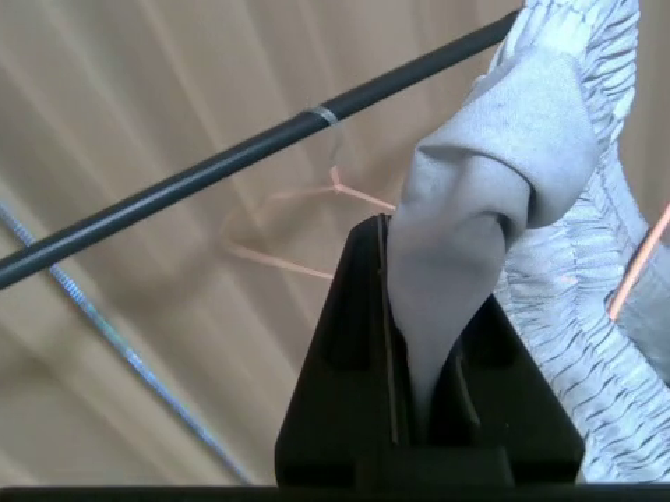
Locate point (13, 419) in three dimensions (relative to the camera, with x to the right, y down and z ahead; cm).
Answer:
(-43.1, 22.7, 63.0)

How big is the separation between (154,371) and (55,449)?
186mm

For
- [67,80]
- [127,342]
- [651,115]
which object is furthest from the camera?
[651,115]

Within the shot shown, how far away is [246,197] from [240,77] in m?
0.155

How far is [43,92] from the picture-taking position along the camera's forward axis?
458 mm

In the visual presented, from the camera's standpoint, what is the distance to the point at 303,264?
0.702 meters

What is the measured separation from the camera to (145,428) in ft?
2.356

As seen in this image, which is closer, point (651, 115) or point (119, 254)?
point (119, 254)

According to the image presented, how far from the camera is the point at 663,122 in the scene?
35.38 inches

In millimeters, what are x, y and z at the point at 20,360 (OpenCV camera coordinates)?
(-394, 138, 589)

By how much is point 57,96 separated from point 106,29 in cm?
8.3

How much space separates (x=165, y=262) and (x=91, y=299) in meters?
0.097

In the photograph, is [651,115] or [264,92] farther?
[651,115]

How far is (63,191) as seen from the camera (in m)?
0.514

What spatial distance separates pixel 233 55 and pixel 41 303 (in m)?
0.369

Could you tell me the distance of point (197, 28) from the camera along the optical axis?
1.560 ft

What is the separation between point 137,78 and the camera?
48.6cm

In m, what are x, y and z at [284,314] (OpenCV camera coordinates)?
(-0.080, 0.102, 0.736)

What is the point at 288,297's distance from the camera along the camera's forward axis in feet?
2.371

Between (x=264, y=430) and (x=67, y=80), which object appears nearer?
(x=67, y=80)

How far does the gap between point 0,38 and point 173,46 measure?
146 millimetres

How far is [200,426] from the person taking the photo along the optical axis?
2.499 feet

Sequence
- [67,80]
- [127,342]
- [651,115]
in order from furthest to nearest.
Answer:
[651,115], [127,342], [67,80]
